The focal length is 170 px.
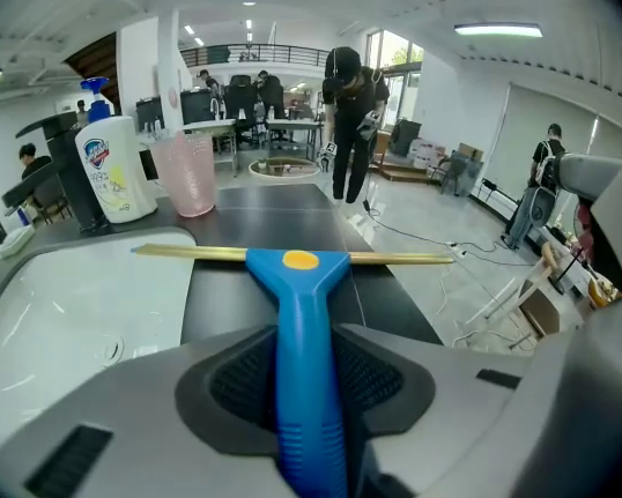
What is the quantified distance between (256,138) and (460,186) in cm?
460.7

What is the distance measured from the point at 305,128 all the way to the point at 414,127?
331.6cm

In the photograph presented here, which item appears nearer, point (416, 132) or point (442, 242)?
point (442, 242)

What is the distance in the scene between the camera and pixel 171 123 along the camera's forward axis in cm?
186.7

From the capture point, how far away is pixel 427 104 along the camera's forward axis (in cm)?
361.9

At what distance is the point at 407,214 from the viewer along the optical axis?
2.20m

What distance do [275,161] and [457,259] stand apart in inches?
85.92

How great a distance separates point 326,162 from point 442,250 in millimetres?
1584

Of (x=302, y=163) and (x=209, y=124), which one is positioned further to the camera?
(x=209, y=124)

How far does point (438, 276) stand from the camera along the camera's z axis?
139.0 centimetres

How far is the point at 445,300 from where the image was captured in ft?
3.90

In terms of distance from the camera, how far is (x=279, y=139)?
3.03 metres

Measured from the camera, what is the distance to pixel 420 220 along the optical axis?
83.79 inches

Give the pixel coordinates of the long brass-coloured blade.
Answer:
[390,258]

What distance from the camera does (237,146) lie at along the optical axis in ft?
9.71

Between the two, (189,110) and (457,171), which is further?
(457,171)

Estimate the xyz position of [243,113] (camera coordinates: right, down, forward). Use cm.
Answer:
(-109.9, -223.8, 231.0)

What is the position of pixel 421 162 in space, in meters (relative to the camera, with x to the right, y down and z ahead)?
(2.558, -1.957, 3.409)
